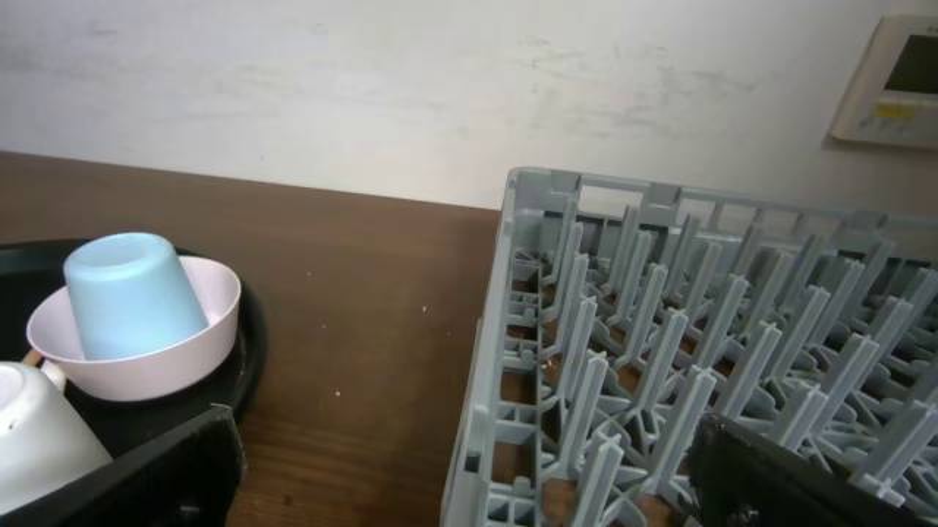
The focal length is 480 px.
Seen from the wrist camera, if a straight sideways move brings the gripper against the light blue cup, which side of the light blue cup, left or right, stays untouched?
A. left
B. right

A

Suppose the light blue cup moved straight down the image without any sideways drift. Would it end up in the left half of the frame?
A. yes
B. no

A

